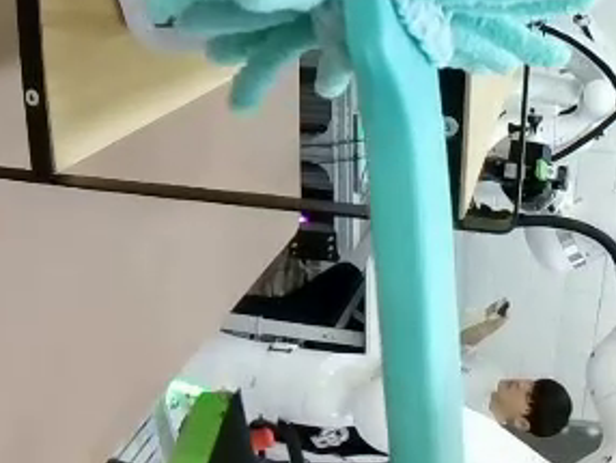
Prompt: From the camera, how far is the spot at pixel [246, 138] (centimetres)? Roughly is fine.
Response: Around 98 cm.

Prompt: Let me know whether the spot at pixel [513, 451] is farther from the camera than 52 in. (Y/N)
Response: N.

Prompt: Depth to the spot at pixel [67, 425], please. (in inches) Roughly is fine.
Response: Around 25 in.

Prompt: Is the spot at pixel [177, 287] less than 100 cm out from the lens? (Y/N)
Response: Y.

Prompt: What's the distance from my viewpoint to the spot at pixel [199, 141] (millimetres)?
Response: Around 847 mm.

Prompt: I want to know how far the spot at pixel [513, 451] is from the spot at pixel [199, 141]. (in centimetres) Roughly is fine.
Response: Around 58 cm.

